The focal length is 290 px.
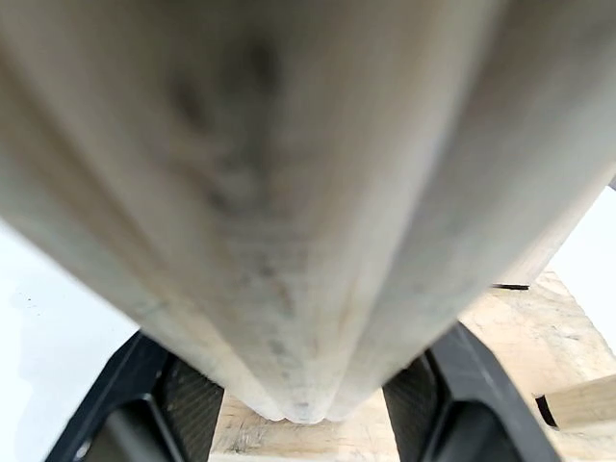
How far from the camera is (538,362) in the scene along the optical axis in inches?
6.57

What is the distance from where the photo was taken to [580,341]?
0.180m

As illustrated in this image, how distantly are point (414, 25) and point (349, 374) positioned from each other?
64 mm

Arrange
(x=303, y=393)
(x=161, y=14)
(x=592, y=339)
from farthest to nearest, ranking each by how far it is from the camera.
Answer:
(x=592, y=339), (x=303, y=393), (x=161, y=14)

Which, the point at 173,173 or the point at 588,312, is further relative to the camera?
the point at 588,312

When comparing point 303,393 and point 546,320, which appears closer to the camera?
point 303,393

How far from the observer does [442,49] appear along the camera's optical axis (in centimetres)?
3.0

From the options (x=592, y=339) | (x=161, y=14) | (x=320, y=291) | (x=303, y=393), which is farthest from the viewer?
(x=592, y=339)

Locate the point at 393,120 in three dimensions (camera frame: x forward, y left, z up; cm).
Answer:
(3.3, -1.0, 1.5)

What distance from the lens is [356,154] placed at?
0.035 metres

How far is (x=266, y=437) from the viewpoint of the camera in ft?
0.359

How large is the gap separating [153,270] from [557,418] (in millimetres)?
179

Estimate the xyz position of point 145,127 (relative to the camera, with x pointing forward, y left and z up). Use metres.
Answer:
(0.034, 0.018, 0.014)

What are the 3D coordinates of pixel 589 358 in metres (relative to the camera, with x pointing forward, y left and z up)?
(0.172, -0.170, -0.065)

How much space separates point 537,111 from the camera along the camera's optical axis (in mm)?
34

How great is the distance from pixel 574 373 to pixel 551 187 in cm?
19.0

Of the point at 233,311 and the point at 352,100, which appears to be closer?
the point at 352,100

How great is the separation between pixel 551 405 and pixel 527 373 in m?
0.026

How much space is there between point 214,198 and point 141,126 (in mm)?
11

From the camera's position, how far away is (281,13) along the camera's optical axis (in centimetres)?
2.8

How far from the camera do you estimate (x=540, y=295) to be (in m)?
0.197

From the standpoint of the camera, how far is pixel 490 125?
1.36 inches

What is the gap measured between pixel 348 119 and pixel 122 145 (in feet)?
0.090
